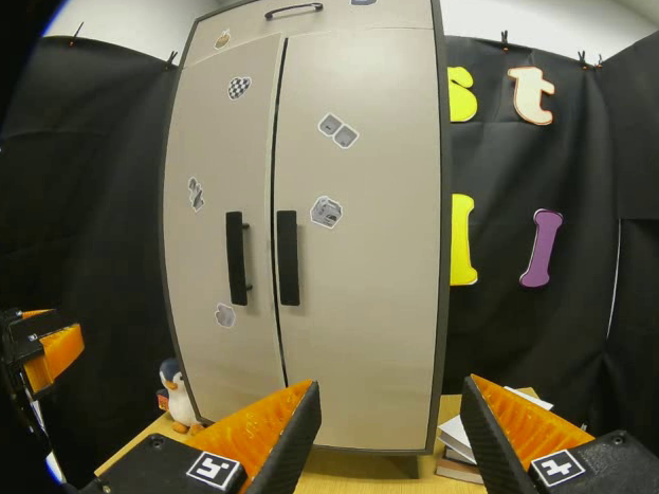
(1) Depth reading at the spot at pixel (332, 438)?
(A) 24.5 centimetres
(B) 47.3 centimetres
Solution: B
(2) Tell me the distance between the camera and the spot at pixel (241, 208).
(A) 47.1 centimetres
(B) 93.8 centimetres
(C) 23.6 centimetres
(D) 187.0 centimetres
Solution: A
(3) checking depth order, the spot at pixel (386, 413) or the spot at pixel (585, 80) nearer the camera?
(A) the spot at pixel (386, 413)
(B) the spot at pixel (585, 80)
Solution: A
